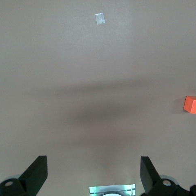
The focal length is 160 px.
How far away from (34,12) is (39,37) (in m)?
0.07

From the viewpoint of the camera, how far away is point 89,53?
507mm

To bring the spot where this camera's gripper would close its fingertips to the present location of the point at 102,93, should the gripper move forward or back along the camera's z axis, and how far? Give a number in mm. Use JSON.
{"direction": "forward", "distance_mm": 379}

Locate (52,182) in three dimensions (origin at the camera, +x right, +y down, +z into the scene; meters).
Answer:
(-0.186, 0.347, 0.648)

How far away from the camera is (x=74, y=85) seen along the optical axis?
1.759 ft

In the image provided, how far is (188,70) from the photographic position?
20.42 inches

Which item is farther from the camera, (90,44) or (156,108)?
(156,108)

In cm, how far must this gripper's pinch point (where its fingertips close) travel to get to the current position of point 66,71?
40.3

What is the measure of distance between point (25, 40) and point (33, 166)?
0.47m

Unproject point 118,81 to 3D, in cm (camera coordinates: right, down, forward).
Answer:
(6.8, -5.6, 53.1)

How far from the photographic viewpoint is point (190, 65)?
0.51 m

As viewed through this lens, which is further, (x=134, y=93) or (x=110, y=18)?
(x=134, y=93)

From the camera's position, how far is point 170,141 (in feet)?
1.94

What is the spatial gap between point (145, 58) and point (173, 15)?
0.15 meters

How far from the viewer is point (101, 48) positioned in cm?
50.3

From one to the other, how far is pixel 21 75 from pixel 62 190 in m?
0.49

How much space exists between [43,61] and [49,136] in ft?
0.89

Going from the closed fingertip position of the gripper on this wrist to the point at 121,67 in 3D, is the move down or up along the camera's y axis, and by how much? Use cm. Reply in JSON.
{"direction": "up", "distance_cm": 16.5}

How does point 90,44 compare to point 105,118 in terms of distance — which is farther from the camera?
point 105,118

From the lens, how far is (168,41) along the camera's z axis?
495 millimetres

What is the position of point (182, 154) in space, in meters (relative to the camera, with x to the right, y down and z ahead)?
(0.334, 0.227, 0.609)

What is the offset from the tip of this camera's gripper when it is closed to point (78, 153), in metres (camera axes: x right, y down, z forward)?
(-0.071, 0.150, 0.445)

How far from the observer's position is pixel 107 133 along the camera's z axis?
585 mm

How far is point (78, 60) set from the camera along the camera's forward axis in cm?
51.4

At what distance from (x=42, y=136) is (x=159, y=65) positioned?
48.6 centimetres
